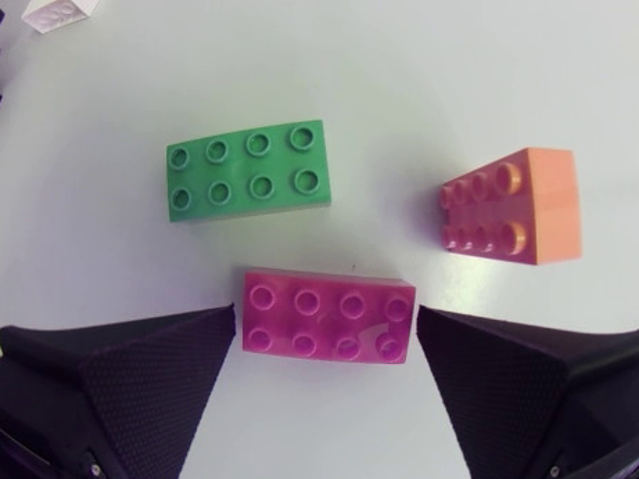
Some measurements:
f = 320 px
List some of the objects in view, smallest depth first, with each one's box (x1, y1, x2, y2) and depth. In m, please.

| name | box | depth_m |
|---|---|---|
| orange toy brick | [439, 148, 581, 264] | 0.073 |
| green toy brick | [166, 120, 331, 222] | 0.111 |

